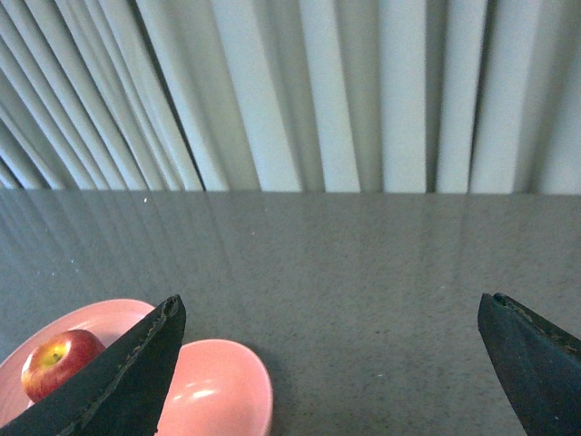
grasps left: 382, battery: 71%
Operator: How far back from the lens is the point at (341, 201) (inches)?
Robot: about 24.3 inches
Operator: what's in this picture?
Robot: A grey tabletop with two pink dishes, one holding an apple, two black gripper fingers in front and pale vertical folds behind.
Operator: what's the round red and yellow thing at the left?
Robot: It's an apple.
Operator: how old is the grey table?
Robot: Can't tell from a photo.
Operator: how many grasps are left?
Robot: 382 grasps
